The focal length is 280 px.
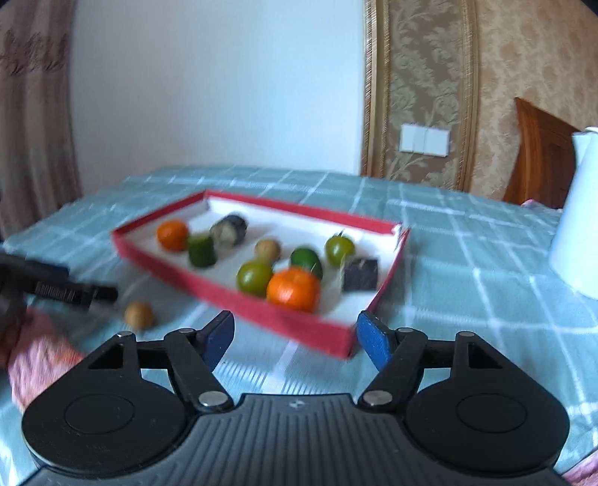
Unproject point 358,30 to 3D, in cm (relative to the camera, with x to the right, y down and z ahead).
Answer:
(20.5, -72.3, 73.7)

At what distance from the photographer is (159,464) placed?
33 mm

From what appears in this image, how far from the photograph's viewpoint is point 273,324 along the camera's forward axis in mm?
202

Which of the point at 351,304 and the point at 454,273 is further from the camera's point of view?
the point at 454,273

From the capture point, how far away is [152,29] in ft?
2.375

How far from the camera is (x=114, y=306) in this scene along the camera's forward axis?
229 millimetres

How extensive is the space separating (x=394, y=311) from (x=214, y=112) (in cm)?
91.7

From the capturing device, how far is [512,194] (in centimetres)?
86.0

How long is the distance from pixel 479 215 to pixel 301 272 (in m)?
0.435

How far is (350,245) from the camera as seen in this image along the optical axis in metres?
0.288

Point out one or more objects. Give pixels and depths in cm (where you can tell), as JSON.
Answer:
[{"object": "brown fruit", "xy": [138, 315], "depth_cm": 19.7}, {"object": "white jug", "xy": [579, 216]}]

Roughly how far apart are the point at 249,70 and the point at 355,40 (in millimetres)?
379

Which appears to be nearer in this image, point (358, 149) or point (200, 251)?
point (200, 251)

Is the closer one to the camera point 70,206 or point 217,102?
point 70,206

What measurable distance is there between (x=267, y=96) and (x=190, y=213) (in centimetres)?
63.3

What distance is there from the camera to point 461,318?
22.4 cm

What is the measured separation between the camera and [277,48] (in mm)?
780

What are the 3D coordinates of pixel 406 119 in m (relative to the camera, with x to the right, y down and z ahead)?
(0.345, -0.399, 0.795)
